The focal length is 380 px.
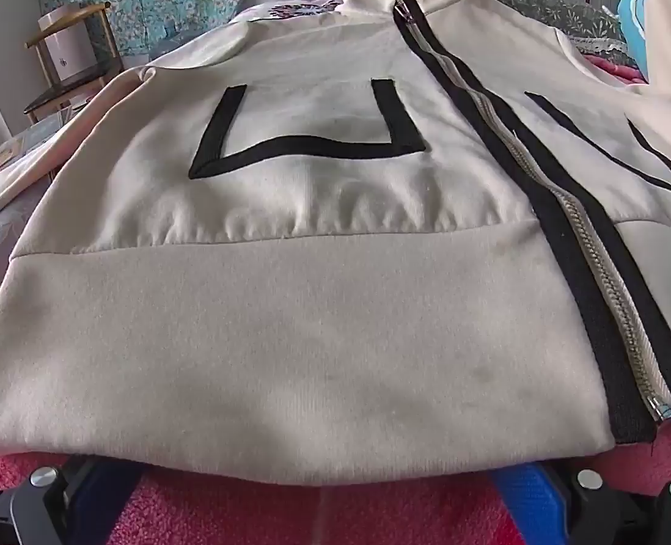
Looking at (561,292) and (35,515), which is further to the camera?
(561,292)

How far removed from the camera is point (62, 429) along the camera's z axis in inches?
2.56

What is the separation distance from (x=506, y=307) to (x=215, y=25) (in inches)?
80.19

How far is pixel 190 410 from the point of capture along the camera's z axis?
0.070m

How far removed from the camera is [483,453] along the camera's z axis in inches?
2.45

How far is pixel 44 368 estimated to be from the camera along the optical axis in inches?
2.98

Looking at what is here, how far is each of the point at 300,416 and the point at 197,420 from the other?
2.1cm

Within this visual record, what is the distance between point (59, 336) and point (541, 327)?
120mm

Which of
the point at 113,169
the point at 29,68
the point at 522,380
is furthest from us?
the point at 29,68

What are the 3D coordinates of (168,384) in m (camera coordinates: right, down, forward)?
(-0.036, 0.024, 0.074)

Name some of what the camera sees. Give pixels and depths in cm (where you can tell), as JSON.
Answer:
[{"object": "metal zipper", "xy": [593, 252]}, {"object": "wooden chair", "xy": [73, 63], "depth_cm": 138.8}, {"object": "cream zip-up jacket", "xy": [299, 228]}]

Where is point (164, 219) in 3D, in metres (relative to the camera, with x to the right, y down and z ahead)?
(-0.052, -0.017, 0.108)

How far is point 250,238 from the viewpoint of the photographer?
0.099 meters

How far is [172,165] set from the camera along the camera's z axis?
132 millimetres

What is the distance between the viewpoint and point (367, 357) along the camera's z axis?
0.076m

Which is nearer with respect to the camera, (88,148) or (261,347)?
(261,347)

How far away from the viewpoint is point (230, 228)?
103 mm

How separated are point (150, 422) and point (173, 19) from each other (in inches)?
83.45
